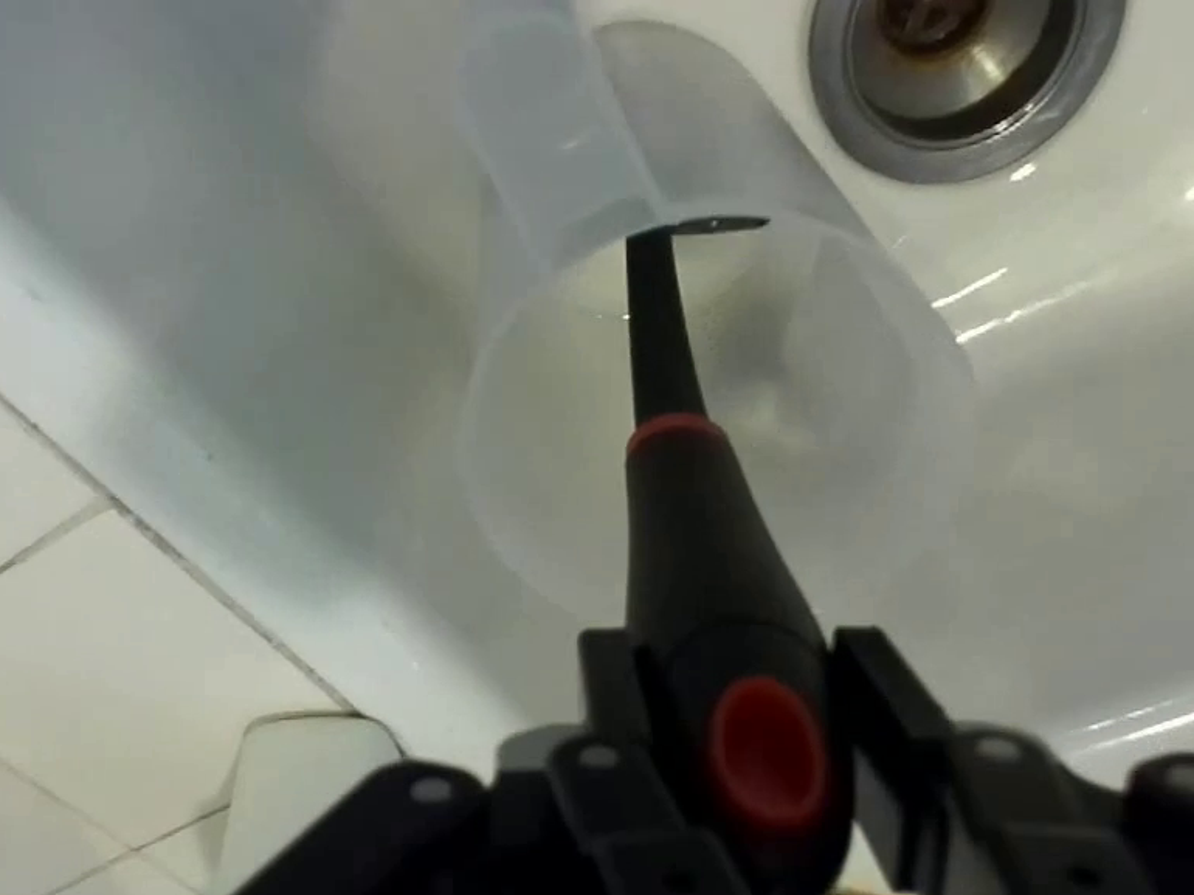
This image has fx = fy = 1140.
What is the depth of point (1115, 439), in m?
0.42
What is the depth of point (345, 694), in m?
0.35
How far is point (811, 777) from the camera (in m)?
0.14
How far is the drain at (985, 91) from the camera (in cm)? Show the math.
Actual size ≈ 10.0 cm
Edges: (814, 91), (1090, 91)
Size in the image = 1090 − 814 = 276 px
Distance = focal length × actual size / size in the image = 1140 × 10.0 / 276 = 41.3 cm
